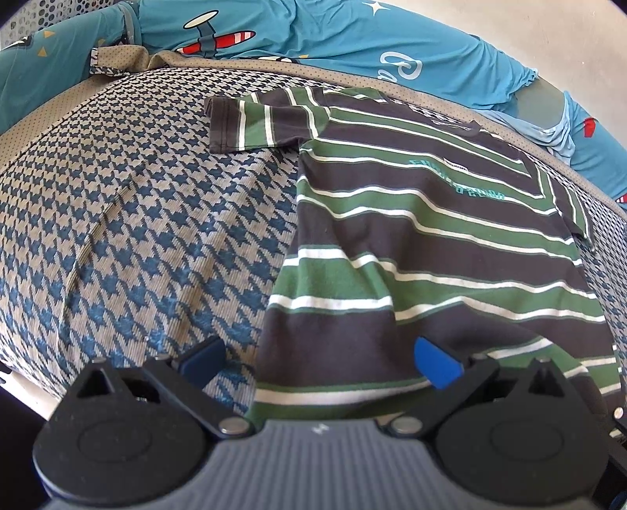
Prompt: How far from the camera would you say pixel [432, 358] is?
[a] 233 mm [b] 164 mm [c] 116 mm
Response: c

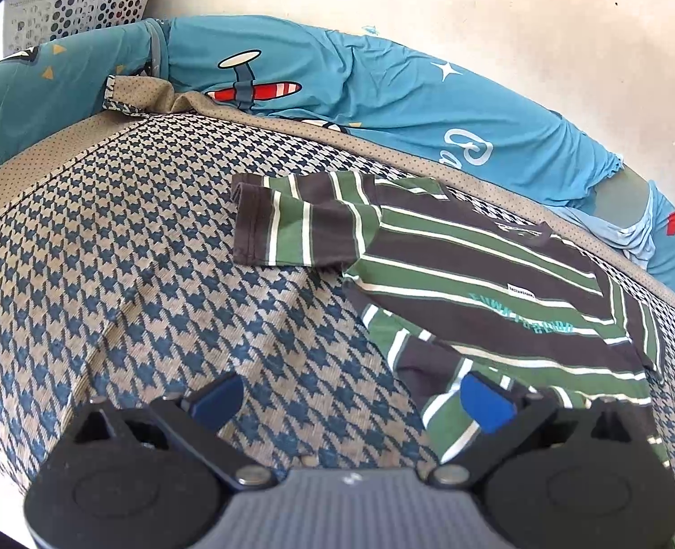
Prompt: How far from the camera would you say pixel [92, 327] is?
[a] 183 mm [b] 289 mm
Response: a

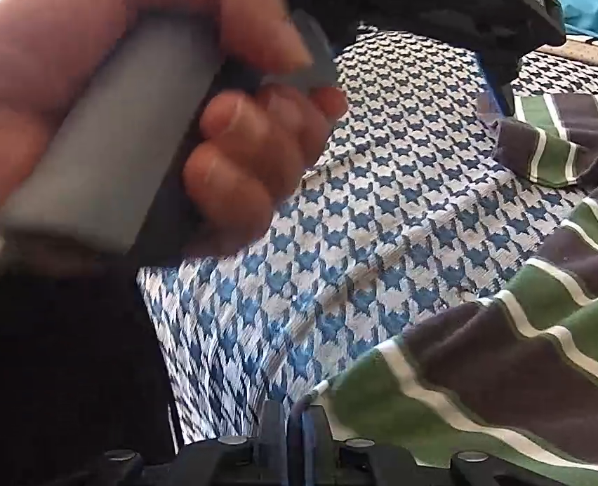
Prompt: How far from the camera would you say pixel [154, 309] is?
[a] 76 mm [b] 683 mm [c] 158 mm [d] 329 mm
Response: d

